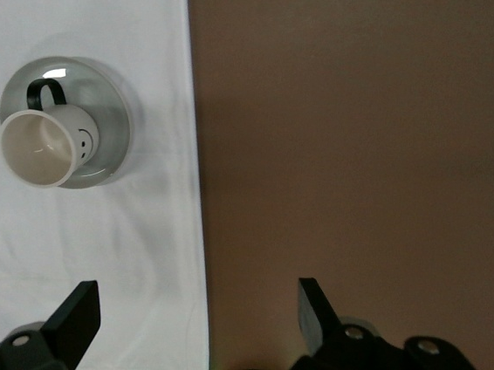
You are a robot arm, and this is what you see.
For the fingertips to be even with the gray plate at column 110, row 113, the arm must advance 311 millimeters.
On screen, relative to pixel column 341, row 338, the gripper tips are higher.
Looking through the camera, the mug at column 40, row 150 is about 479 millimeters away.
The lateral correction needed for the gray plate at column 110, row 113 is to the left.
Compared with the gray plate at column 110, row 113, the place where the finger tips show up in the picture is lower.
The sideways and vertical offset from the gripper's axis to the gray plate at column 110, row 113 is 138 millimeters to the left and 91 millimeters up.
